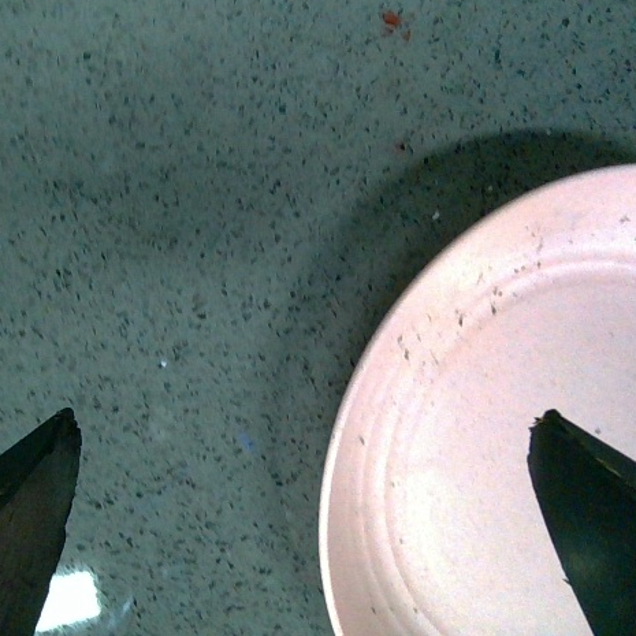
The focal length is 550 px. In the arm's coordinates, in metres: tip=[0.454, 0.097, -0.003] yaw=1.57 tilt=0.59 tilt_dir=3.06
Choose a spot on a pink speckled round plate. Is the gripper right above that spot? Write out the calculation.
Pink speckled round plate: at (557, 307)
Spot straight below the gripper: (261, 394)
Gap right in the image ≈ 0.109 m
Gap up in the image ≈ 0.033 m
Image right, in the arm's axes = (cos(yaw), sin(yaw)) = (cos(1.57), sin(1.57)) = (0.001, 1.000)
Image up, in the arm's axes = (-sin(yaw), cos(yaw)) = (-1.000, 0.001)
Move = gap right × image right + gap up × image up = 0.109 × (0.001, 1.000) + 0.033 × (-1.000, 0.001) = (-0.033, 0.109) m
New position = tip + move = (0.454, 0.097) + (-0.033, 0.109) = (0.421, 0.206) m
Length of the move = √((-0.033)² + 0.109²) = 0.114 m
Lined up (within 0.02 m)? 0.114 ≥ 0.02, so no
